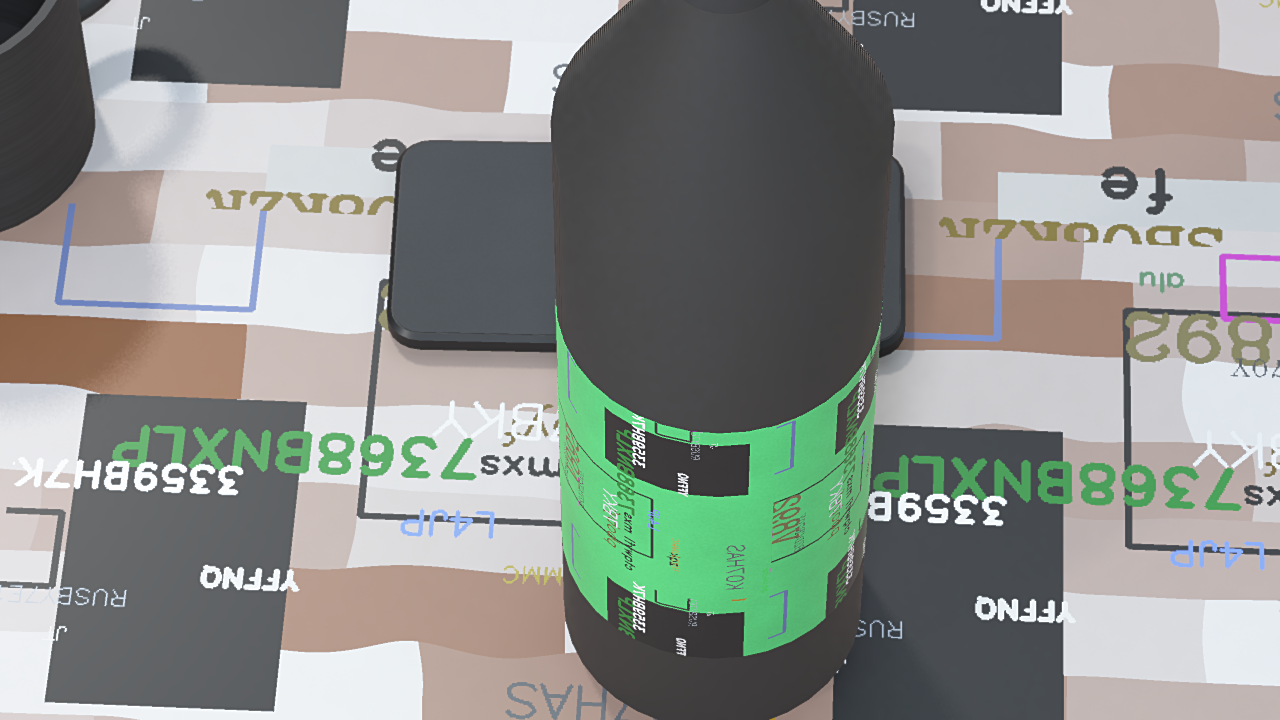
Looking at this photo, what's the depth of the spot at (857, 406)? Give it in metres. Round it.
The spot at (857, 406) sits about 1.3 meters away.

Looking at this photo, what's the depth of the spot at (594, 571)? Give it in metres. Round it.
The spot at (594, 571) sits about 1.3 meters away.

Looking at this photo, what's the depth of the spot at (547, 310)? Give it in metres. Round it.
The spot at (547, 310) sits about 1.5 meters away.

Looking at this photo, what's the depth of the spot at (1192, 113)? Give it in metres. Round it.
The spot at (1192, 113) sits about 1.5 meters away.

